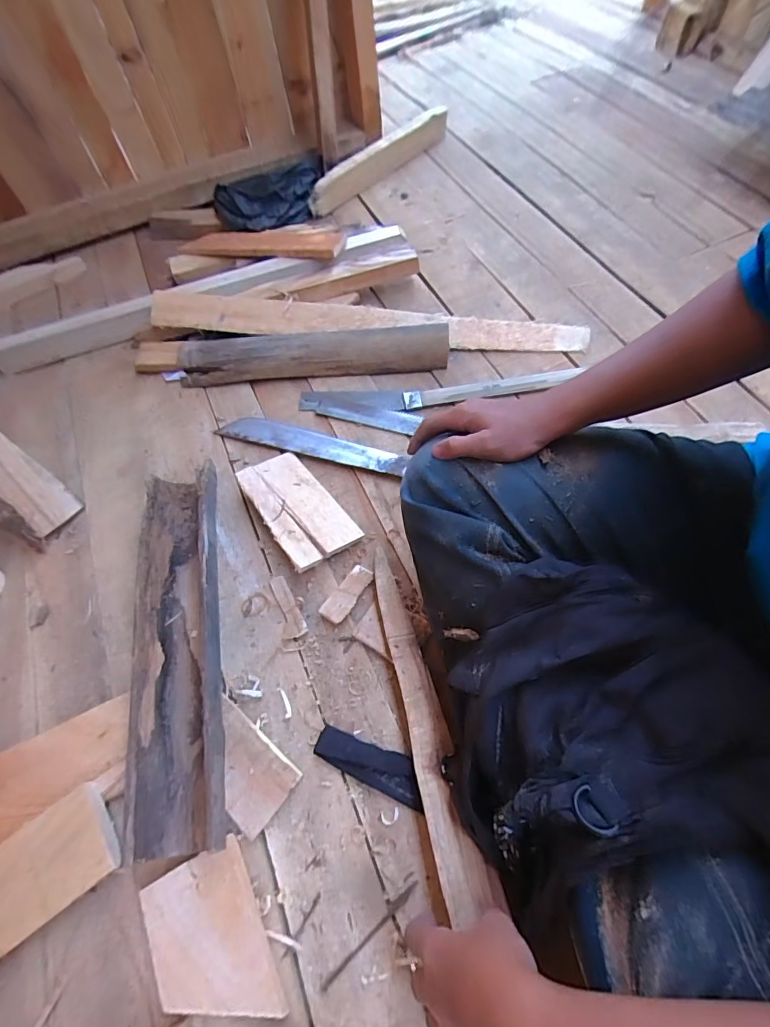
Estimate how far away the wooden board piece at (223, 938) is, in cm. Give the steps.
Edge pixels: (228, 835), (282, 1019)
Actual size ~ 17.1 cm
Size in pixels = sqrt((282 - 228)**2 + (1019 - 835)**2) = 192 px
Focal length ~ 460 px
Depth = focal length * actual size / size in pixels = 460 * 17.1 / 192 = 41.0 cm
